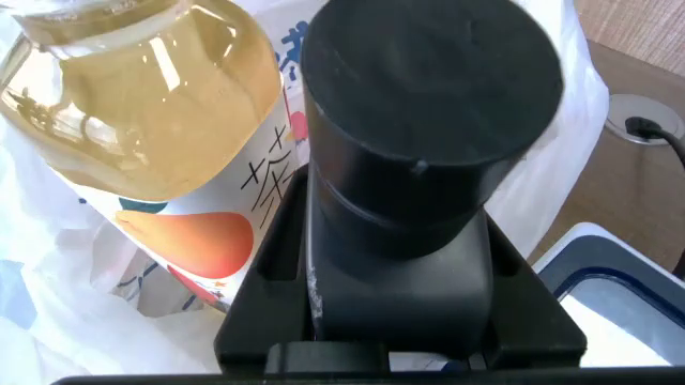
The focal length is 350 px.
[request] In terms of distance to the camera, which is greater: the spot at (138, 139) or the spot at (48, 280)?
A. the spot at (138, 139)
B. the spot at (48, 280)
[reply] B
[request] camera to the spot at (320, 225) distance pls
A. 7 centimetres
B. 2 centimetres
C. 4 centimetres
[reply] A
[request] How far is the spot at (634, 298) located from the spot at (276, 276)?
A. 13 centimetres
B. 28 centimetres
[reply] A
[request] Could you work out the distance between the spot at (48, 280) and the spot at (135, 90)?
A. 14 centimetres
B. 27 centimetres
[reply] A
